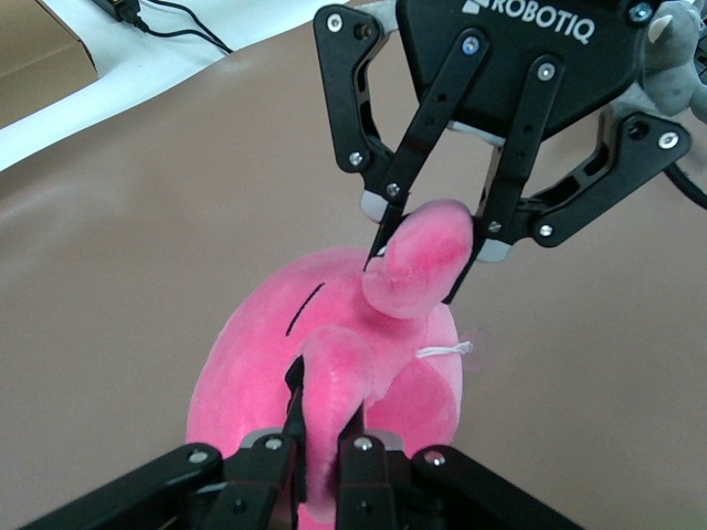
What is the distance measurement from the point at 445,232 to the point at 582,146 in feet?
2.429

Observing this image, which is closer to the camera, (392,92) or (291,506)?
(291,506)

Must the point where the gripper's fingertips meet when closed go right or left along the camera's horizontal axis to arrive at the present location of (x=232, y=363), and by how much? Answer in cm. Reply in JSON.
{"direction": "left", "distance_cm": 5.8}

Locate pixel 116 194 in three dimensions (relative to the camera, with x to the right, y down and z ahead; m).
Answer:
(-0.328, -0.102, 0.580)

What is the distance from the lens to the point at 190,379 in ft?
1.646

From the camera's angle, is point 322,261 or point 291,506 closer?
point 291,506

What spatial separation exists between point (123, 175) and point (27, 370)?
276mm

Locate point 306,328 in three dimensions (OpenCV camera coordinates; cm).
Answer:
(-2.6, 3.0, 22.1)

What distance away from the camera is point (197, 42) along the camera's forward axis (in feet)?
2.345

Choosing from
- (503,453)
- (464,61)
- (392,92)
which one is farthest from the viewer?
(392,92)

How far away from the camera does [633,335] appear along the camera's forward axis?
62.7cm

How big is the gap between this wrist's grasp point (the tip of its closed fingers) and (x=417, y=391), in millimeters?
63

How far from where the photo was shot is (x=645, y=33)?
130 millimetres

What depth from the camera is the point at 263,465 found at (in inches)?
4.25

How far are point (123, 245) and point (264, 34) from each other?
45.3 cm

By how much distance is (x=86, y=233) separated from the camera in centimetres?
55.1

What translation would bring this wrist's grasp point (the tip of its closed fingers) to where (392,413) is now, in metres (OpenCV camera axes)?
(0.028, 0.010, 0.050)

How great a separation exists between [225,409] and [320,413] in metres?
0.090

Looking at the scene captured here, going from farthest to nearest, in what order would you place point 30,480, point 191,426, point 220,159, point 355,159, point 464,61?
point 220,159, point 30,480, point 191,426, point 355,159, point 464,61

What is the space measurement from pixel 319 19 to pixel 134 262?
486mm

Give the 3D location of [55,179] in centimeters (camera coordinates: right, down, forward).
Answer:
(-40.7, -12.2, 57.3)

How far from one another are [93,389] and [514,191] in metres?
0.507

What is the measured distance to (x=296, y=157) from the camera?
2.151 feet

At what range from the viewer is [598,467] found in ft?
1.768

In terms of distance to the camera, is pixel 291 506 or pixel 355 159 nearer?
pixel 291 506

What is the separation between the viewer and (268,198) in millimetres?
618

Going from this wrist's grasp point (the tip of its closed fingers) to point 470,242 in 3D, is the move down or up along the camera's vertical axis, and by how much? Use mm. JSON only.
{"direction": "up", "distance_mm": 73}
